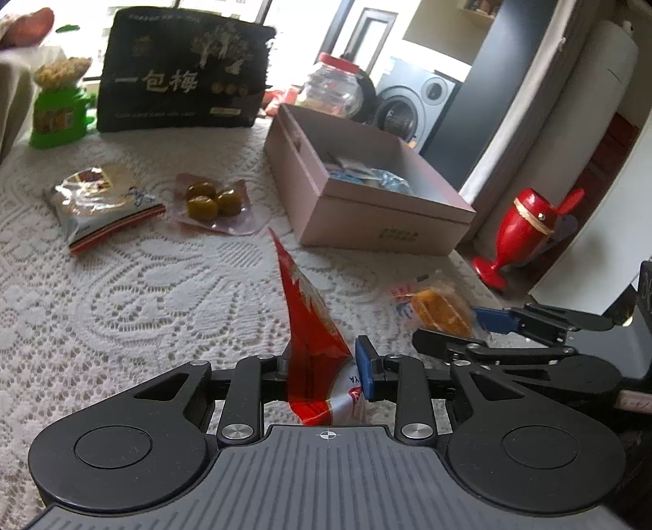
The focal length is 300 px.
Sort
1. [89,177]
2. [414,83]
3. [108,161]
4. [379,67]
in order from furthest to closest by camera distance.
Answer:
[379,67] → [414,83] → [108,161] → [89,177]

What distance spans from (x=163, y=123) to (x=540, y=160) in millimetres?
1735

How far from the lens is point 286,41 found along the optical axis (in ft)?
6.657

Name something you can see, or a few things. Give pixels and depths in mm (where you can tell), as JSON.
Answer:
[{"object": "red snack pouch", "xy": [310, 326]}, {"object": "silver snack bag", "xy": [98, 196], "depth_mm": 184}]

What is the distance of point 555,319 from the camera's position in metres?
0.193

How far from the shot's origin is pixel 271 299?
0.208 meters

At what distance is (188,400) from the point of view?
69mm

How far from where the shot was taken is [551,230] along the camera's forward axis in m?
1.134

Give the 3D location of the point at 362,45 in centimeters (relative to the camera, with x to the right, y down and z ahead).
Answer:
(28.8, -174.3, 190.7)

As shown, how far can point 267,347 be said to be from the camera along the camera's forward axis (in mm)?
179

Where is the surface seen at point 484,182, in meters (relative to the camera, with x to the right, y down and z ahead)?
(0.784, -0.420, 1.317)

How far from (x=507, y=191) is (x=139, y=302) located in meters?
1.780

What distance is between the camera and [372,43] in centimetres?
181.8

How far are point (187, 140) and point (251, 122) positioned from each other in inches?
4.60

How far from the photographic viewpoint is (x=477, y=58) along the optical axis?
120.3cm

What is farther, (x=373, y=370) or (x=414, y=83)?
(x=414, y=83)

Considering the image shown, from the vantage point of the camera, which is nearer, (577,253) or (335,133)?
(335,133)

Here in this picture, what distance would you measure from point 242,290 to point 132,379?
0.320 feet
